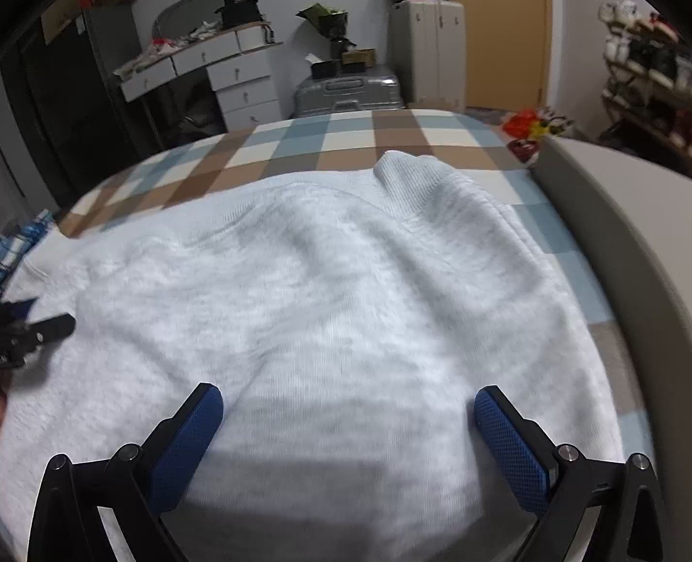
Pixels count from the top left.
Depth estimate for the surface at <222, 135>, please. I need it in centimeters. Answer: 44.3 cm
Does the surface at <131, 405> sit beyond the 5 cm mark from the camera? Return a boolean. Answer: True
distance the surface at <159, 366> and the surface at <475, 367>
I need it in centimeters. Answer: 13.7 cm
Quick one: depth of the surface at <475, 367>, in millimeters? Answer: 107 mm
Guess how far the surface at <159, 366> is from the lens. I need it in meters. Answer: 0.114 m
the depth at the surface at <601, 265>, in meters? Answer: 0.156 m
